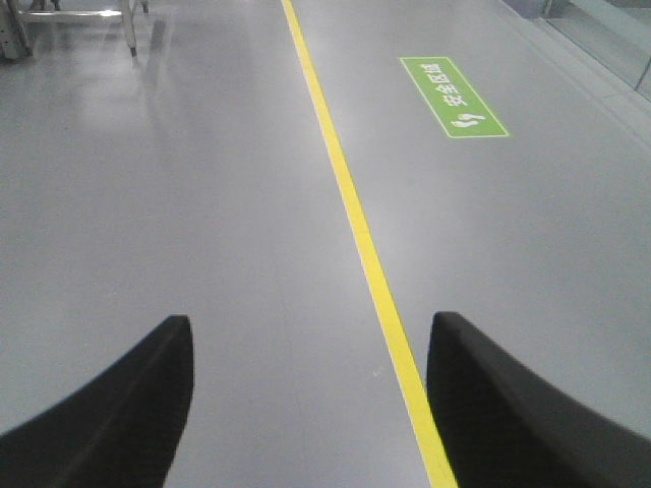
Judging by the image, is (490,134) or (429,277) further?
(490,134)

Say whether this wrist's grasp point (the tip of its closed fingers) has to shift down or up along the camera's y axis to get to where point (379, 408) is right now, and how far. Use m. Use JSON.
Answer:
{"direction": "down", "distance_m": 0.394}

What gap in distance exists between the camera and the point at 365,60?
257.1 cm

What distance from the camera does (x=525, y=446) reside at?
0.074 meters

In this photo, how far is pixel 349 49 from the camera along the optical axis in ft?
8.725

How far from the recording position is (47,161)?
5.784 ft

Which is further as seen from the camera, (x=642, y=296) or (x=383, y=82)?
(x=383, y=82)

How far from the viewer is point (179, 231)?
1.541 meters

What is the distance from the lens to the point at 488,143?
204.5 cm

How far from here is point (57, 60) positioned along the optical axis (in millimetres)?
2350

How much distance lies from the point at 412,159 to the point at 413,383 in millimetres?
966

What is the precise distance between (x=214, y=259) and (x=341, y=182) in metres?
0.562

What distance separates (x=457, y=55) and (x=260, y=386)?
7.125 ft

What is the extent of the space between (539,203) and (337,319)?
0.912 meters

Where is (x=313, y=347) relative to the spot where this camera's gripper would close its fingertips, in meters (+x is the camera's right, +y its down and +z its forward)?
(0.001, 0.283, 1.134)

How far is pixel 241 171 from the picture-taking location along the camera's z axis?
1.790m

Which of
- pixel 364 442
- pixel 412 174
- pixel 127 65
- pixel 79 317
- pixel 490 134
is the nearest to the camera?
pixel 364 442

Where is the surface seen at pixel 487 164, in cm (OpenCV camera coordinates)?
(66.8, -22.2, 193.3)

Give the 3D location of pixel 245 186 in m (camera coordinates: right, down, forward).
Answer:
(-0.233, -0.122, 1.725)

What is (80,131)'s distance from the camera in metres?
1.917

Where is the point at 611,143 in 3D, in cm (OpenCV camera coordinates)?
(124.3, -32.6, 210.8)

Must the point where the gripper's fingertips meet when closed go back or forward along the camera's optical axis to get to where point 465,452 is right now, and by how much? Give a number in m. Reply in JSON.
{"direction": "back", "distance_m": 0.020}

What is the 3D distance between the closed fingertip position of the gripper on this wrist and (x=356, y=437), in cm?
107.0

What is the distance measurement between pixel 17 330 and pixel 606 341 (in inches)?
58.93

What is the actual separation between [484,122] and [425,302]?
1107 mm

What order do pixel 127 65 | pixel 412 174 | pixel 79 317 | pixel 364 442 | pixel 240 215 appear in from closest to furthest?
pixel 364 442 → pixel 79 317 → pixel 240 215 → pixel 412 174 → pixel 127 65

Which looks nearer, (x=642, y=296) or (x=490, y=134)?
(x=642, y=296)
